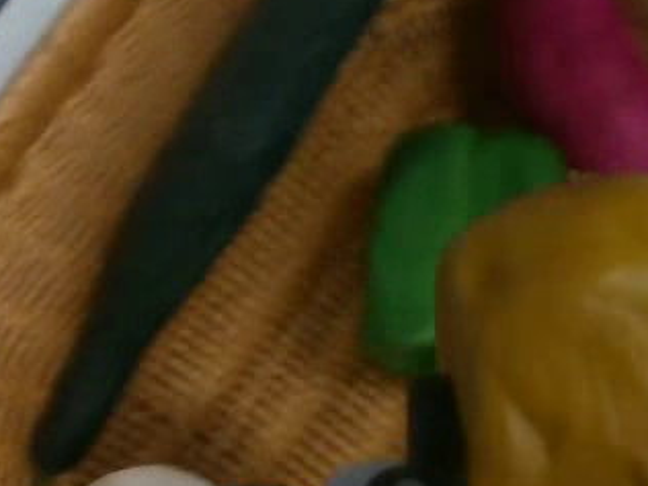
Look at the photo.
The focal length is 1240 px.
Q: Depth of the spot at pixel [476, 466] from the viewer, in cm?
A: 15.4 centimetres
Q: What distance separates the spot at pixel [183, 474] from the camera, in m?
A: 0.412 metres
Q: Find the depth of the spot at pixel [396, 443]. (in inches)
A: 16.5 inches
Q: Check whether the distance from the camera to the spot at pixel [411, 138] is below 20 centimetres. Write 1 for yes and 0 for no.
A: 0
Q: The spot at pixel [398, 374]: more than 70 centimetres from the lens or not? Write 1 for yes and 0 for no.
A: 0
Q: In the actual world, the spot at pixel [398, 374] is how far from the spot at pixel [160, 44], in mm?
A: 139 millimetres
